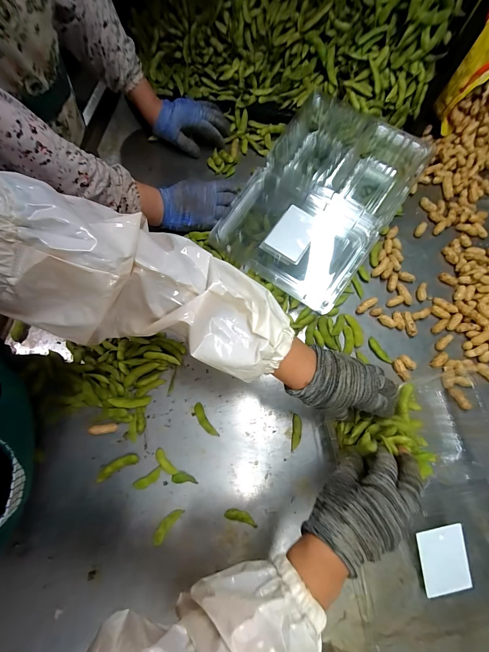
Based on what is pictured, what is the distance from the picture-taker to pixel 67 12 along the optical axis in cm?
42.4

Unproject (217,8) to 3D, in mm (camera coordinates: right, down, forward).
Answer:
(-52, -571, 526)

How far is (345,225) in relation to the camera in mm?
473

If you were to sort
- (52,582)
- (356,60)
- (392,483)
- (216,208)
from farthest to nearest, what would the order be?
(356,60)
(216,208)
(52,582)
(392,483)

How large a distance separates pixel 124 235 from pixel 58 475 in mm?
339

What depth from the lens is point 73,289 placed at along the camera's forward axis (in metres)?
0.200

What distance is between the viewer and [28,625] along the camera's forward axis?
11.21 inches

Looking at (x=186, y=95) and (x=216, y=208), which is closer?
(x=216, y=208)

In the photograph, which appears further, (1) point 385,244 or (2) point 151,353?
(1) point 385,244

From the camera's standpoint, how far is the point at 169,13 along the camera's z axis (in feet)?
1.790

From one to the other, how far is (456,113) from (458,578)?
0.771m

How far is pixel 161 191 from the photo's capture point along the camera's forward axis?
467 mm

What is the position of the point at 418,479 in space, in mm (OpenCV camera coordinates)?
(173, 156, 273)

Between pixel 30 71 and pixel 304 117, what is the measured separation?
42.5 centimetres

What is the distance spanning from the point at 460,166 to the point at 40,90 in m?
0.721

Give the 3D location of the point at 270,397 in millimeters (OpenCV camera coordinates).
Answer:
(37, 111, 410)

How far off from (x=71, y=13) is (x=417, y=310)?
0.711 m

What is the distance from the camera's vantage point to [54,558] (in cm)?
31.6

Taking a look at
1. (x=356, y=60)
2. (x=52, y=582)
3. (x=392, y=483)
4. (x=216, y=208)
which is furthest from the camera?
(x=356, y=60)

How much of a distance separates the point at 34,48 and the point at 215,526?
0.620m

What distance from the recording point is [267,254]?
466mm

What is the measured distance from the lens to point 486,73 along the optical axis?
0.538 m
